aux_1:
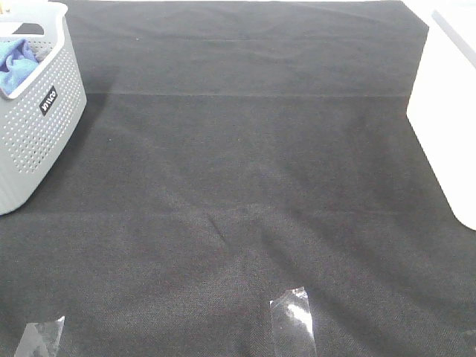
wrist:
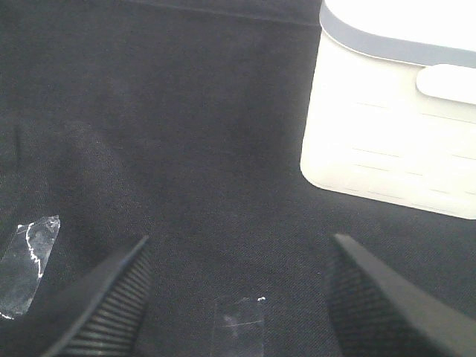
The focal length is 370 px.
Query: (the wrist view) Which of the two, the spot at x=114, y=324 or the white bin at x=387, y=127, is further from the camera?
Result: the white bin at x=387, y=127
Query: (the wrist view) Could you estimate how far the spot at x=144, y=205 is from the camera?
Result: about 40.8 centimeters
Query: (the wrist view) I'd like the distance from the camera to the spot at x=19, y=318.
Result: about 32.9 centimeters
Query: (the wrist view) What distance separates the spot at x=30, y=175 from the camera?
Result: about 42.6 centimeters
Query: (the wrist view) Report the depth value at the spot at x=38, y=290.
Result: about 34.6 centimeters
